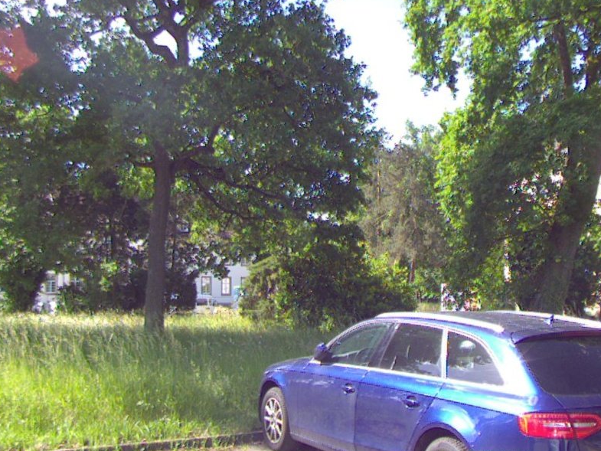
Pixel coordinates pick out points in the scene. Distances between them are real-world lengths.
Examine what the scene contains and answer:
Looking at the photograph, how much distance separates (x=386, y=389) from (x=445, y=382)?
0.56 m

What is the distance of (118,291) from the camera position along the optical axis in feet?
142

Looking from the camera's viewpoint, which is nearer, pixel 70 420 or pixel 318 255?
pixel 70 420

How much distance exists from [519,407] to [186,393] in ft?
15.8

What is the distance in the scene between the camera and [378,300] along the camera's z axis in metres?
28.0

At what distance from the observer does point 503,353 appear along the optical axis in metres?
4.82

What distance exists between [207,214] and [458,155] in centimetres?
996

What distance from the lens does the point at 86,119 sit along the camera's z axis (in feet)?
71.3

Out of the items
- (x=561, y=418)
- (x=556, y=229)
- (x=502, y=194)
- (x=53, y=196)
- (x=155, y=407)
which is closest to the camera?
(x=561, y=418)

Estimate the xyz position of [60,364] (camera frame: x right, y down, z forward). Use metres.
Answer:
(-2.82, 1.59, 8.80)

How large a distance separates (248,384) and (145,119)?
910 centimetres

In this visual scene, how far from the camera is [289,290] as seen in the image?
94.9 feet

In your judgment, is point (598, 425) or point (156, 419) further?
point (156, 419)

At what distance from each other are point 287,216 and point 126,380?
21555 millimetres

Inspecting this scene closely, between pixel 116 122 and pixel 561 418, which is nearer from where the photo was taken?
pixel 561 418

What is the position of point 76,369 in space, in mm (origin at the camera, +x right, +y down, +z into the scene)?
(-2599, 1603, 8629)

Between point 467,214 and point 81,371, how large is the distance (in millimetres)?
15101

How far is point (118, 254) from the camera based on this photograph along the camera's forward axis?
47.5m

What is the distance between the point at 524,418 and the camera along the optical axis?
15.0ft

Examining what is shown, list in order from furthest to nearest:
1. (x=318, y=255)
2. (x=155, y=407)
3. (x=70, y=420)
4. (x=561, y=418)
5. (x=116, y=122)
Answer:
1. (x=318, y=255)
2. (x=116, y=122)
3. (x=155, y=407)
4. (x=70, y=420)
5. (x=561, y=418)

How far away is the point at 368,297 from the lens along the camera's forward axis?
28.1 metres

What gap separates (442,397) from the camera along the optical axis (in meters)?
5.08

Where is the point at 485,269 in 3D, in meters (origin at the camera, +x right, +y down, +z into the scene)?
(6.78, 1.55, 27.58)
